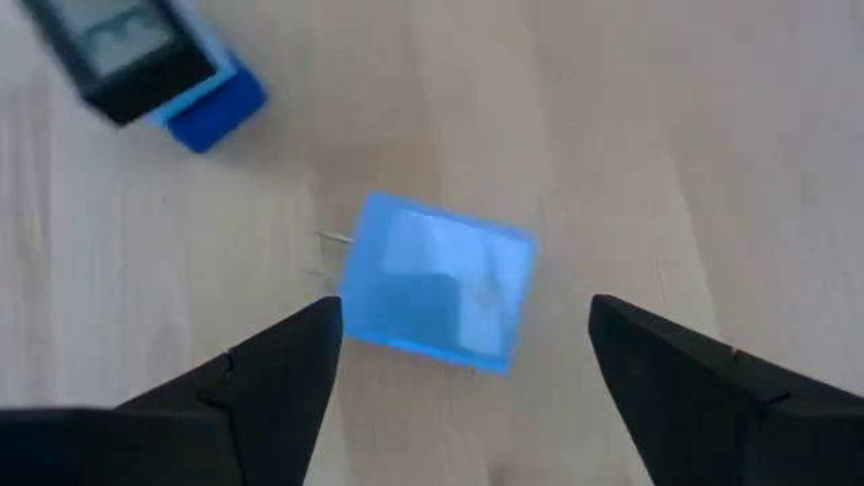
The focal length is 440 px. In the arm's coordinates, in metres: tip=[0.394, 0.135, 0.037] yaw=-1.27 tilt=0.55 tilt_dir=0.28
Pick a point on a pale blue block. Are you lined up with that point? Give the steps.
Pale blue block: at (434, 288)
Where the gripper would land: (466, 320)
Gap right in the image ~ -0.009 m
Gap up in the image ~ 0.009 m
Image right, in the arm's axes = (cos(yaw), sin(yaw)) = (cos(-1.27), sin(-1.27)) = (0.296, -0.955)
Image up, in the arm's axes = (-sin(yaw), cos(yaw)) = (0.955, 0.296)
Move = gap right * image right + gap up * image up = -0.009 * (0.296, -0.955) + 0.009 * (0.955, 0.296) = (0.006, 0.011) m
Goal = tip + move = (0.394, 0.135) + (0.006, 0.011) = (0.400, 0.146) m
Length of the move = sqrt(0.006**2 + 0.011**2) = 0.013 m
Lined up (within 0.02 m)? 0.013 < 0.02, so yes
